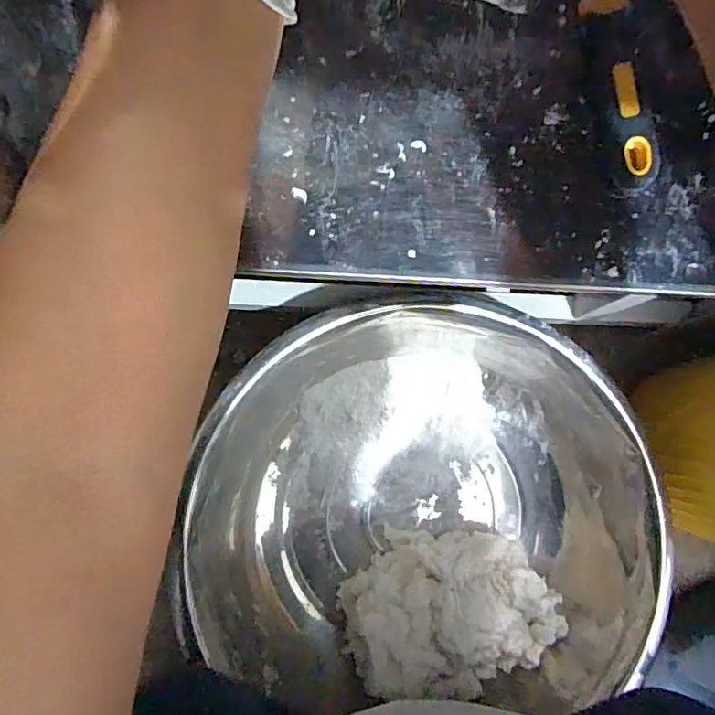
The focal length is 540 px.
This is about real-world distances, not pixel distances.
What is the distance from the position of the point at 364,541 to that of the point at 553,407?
0.873 ft

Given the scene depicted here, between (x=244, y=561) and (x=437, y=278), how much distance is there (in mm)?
365

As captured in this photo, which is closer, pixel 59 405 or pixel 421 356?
pixel 59 405

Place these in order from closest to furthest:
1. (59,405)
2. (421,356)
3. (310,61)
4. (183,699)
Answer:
(59,405)
(310,61)
(183,699)
(421,356)

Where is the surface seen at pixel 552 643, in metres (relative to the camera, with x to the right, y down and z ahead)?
(0.212, 0.311, 0.570)

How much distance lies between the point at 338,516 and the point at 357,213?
1.328 ft

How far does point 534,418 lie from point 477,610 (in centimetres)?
22.4

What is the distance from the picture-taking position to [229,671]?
48.5 cm

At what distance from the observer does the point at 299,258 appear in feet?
1.057

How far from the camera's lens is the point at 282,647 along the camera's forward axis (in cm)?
54.5

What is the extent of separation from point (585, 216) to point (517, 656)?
1.471ft

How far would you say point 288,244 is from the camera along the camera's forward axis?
0.321 metres

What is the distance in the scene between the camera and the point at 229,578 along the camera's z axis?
20.38 inches

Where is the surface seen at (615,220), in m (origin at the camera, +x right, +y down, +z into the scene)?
(0.160, -0.085, 0.333)

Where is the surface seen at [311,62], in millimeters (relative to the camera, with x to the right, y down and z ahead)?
(-26, -170, 319)

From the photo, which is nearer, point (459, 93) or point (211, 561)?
point (459, 93)

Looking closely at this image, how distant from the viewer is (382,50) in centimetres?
32.3

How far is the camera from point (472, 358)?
2.044 ft

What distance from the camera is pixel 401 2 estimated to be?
1.057 ft

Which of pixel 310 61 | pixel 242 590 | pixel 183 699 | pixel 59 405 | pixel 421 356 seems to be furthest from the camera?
pixel 421 356

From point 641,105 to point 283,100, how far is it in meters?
0.212

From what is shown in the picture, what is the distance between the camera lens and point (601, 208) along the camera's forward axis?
0.331 meters

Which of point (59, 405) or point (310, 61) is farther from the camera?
point (310, 61)
